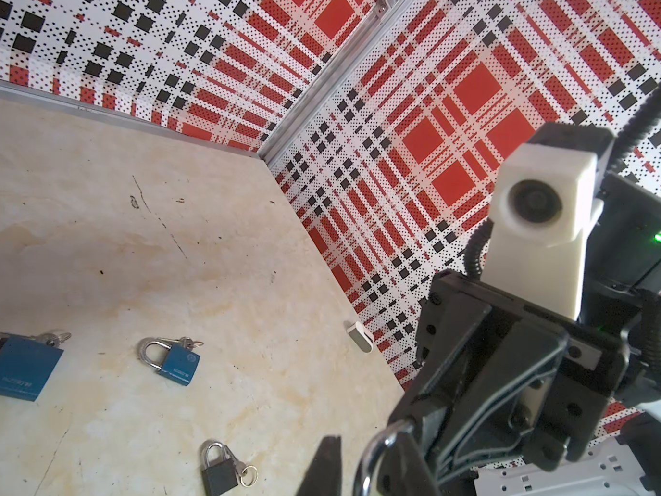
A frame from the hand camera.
<question>If you want to line up with the large blue padlock at (17, 365), is it a left or a right move?</question>
<answer>Left, as far as I can tell.</answer>
<question>Give the horizontal offset in the image from the fingertips to the small blue padlock at (177, 362).</question>
<answer>0.215 m to the left.</answer>
<question>How much farther forward along the tool axis is the small blue padlock at (177, 362) than the fingertips?</question>
<answer>Something like 0.231 m.</answer>
<question>Moving forward 0.4 m along where it's aimed, does the hand stay short of the large blue padlock at (17, 365)?</question>
<answer>No.</answer>
